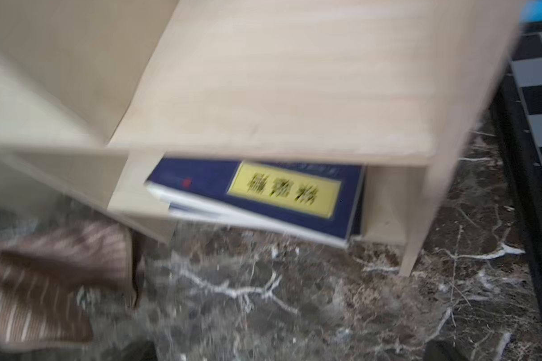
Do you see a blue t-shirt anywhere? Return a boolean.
false
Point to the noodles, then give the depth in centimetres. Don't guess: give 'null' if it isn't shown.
null
